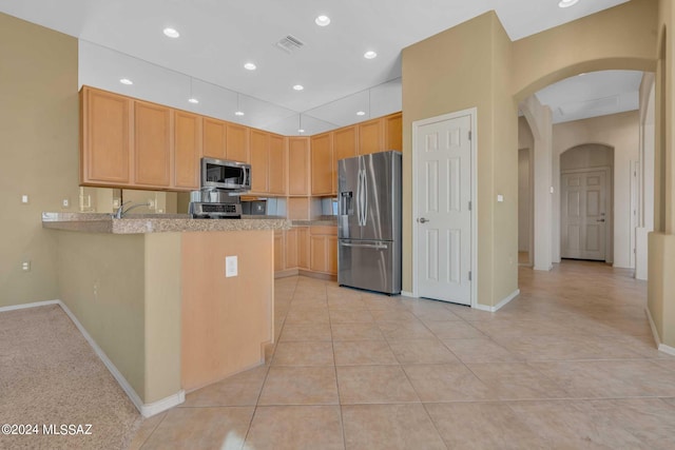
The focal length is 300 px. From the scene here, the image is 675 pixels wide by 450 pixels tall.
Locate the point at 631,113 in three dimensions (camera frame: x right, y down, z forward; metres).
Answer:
(5.82, -2.21, 6.02)

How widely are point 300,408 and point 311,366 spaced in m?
0.44

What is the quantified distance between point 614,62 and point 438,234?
8.00ft

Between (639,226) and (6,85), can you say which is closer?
(6,85)

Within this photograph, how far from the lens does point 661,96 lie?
100.0 inches

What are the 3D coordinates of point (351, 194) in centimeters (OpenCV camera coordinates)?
(20, -43, 423)

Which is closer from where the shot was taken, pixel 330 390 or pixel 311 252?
pixel 330 390

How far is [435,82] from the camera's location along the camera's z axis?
351 cm

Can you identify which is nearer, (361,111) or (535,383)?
(535,383)

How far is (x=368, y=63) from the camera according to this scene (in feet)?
13.7

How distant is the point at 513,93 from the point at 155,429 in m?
4.38

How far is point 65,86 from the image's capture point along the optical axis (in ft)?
11.8

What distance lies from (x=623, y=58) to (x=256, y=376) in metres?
4.31

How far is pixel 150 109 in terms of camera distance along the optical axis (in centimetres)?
390

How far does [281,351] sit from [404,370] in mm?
869

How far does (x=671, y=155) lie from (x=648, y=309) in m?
1.59

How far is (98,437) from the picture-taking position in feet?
4.27

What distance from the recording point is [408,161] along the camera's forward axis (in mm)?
3738

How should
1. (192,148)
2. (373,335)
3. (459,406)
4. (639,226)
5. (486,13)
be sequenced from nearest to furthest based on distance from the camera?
(459,406) < (373,335) < (486,13) < (192,148) < (639,226)

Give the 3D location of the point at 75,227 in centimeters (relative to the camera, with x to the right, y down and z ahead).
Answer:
(-185, 1, 215)

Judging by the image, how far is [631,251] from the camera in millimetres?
5914

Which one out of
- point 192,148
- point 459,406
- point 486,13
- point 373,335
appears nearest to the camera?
point 459,406

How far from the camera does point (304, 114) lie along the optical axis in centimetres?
591
